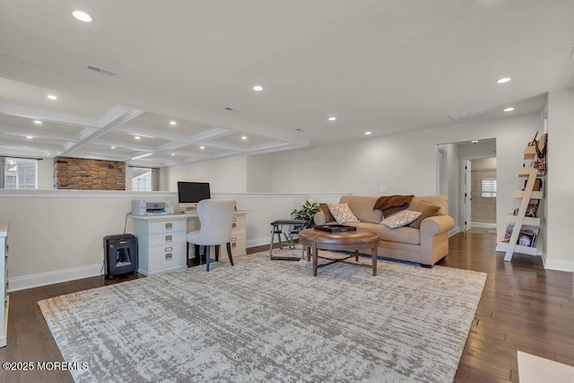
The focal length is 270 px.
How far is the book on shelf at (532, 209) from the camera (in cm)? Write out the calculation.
Edges: (533, 198), (530, 217)
Real size ≈ 29.7 cm
Size in pixels = √((533 − 530)² + (217 − 198)²) = 19 px
Distance = focal length × real size / size in pixels = 270 × 29.7 / 19 = 422.1 cm
